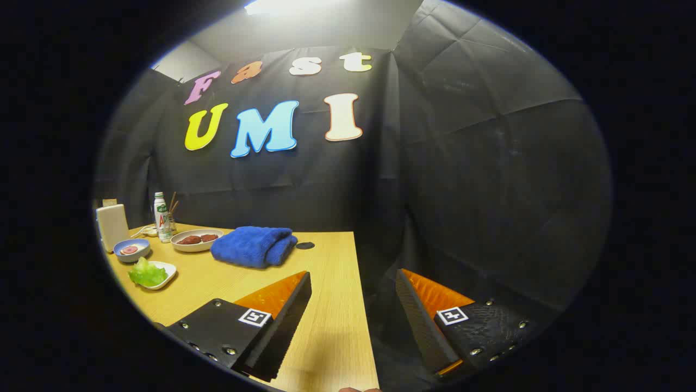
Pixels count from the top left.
<question>Now find how far the point at (388, 120) is from the point at (268, 94). Measure in cm.</question>
<answer>As the crow flies, the point at (268, 94) to the point at (388, 120) is 55.9 centimetres.</answer>
<question>So how far away from us is the point at (388, 120) in this picture? Measure in cm.</question>
<answer>The point at (388, 120) lies at roughly 56.7 centimetres from the camera.</answer>
<question>distance camera the point at (239, 96)
Measure in cm.</question>
<answer>The z-distance from the camera to the point at (239, 96) is 59.7 centimetres.</answer>
